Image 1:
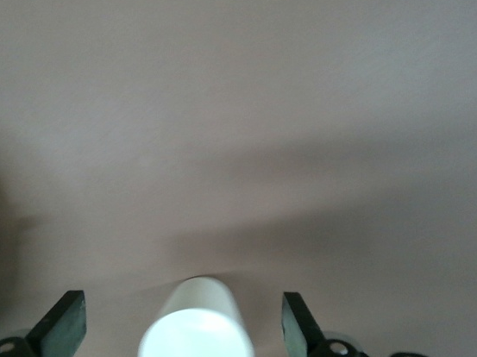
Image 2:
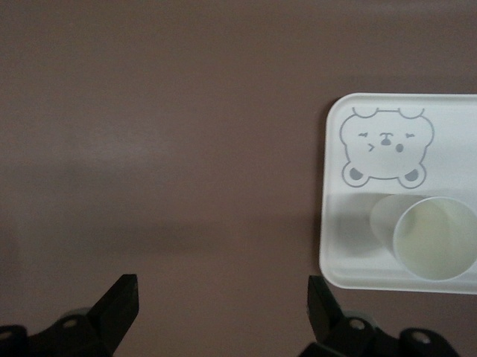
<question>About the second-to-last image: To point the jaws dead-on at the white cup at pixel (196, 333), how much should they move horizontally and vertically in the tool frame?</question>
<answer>right: 0.2 inches; down: 1.8 inches</answer>
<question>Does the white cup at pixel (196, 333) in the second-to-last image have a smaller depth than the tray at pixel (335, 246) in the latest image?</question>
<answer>yes</answer>
